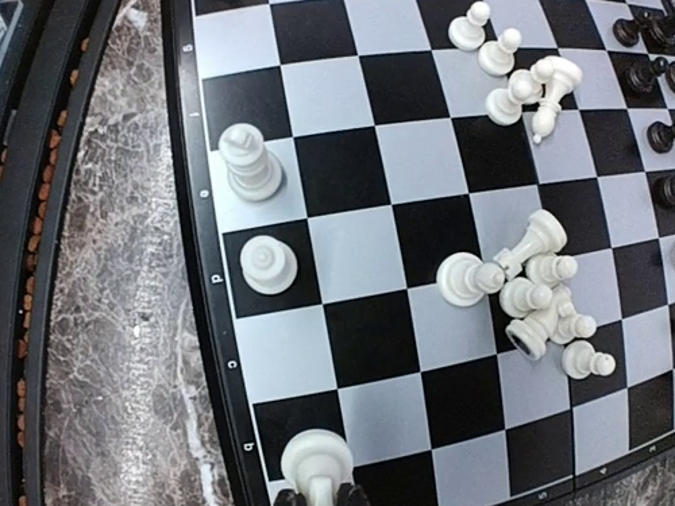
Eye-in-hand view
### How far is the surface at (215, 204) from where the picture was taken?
around 17cm

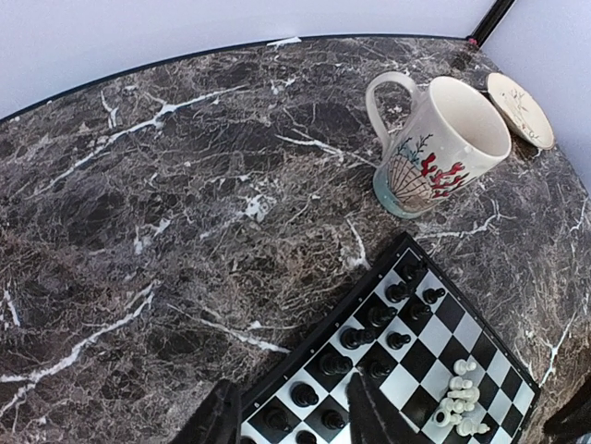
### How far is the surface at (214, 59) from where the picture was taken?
around 39cm

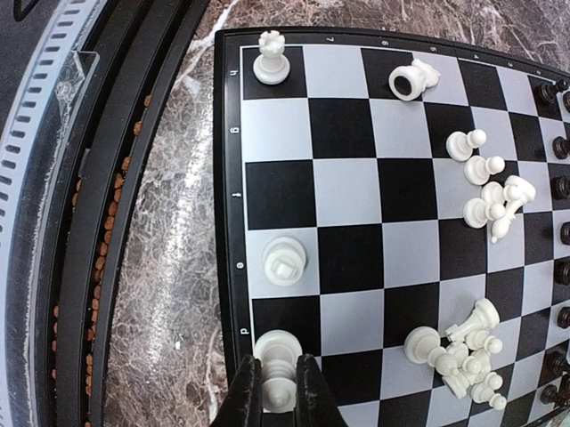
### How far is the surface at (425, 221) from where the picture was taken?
around 14cm

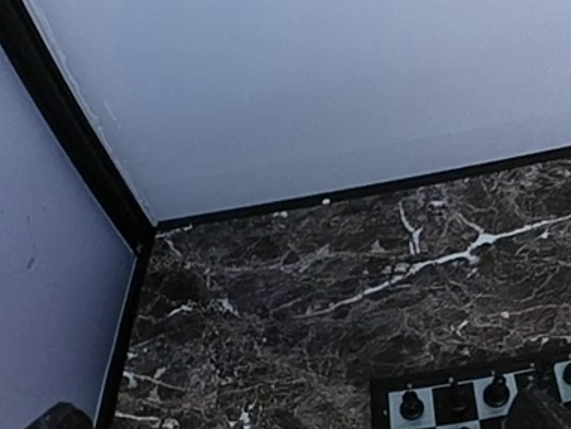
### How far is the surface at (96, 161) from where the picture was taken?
around 54cm

